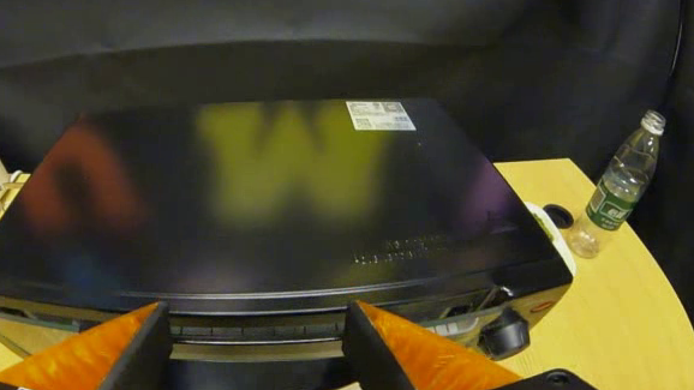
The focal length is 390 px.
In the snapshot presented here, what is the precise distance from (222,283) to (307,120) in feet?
0.502

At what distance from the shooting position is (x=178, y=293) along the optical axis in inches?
5.47

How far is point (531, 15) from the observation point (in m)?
0.510

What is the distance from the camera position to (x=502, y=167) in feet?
1.850

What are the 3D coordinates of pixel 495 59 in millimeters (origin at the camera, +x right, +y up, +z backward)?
(249, 237, -553)

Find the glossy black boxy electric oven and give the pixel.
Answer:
(263,226)

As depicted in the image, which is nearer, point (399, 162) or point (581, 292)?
point (399, 162)

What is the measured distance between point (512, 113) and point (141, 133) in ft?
1.986

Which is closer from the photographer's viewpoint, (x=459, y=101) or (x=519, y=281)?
(x=519, y=281)

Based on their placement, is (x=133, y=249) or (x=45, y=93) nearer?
(x=133, y=249)

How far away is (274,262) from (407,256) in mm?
59

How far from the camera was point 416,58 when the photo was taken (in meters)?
0.527

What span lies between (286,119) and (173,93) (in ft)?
1.022

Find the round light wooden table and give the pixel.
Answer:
(621, 322)

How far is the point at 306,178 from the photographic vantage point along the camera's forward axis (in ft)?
0.683

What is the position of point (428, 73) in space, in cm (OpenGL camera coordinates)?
(12.9, 20.3, -54.8)

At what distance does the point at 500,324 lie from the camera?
0.185 meters

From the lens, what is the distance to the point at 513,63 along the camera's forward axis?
562 mm

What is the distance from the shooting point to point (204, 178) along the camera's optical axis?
0.200 meters
